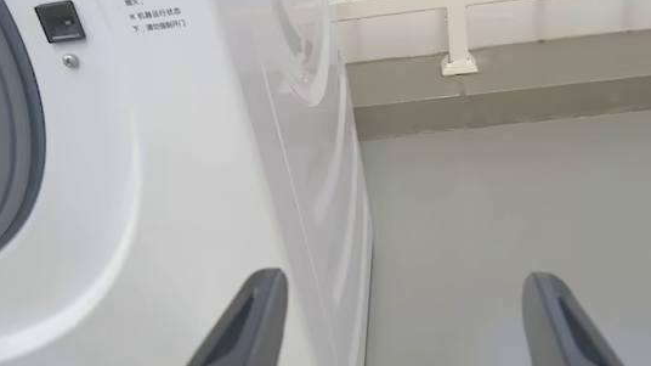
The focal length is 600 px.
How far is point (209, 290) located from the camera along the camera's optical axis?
0.411 m

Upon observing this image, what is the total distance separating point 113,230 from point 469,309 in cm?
45.0

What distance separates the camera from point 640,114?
1.025 meters

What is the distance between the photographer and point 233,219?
0.376m

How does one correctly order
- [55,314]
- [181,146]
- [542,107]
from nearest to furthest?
[181,146]
[55,314]
[542,107]

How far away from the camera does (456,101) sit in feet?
3.510

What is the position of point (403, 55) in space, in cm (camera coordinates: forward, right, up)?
(121.2, 15.8, 25.9)

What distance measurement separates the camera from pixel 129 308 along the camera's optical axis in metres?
0.427

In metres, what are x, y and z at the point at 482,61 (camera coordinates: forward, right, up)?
(1.166, 0.309, 0.240)

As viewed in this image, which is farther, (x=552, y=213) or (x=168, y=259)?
(x=552, y=213)

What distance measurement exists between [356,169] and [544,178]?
359 millimetres

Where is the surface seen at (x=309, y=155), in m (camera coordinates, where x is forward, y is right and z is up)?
(0.476, -0.012, 0.022)

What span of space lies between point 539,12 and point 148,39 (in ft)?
3.374

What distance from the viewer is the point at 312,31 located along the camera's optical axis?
53.4 centimetres

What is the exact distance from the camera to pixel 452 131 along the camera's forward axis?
1.111 meters

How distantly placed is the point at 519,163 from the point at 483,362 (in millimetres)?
424

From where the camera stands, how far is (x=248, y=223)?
37.7 centimetres

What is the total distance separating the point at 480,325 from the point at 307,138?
351mm

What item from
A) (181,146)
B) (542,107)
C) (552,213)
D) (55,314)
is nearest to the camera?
(181,146)

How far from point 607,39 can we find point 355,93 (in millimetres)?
524

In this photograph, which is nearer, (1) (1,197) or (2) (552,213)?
(1) (1,197)

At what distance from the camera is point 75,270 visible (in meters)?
0.433
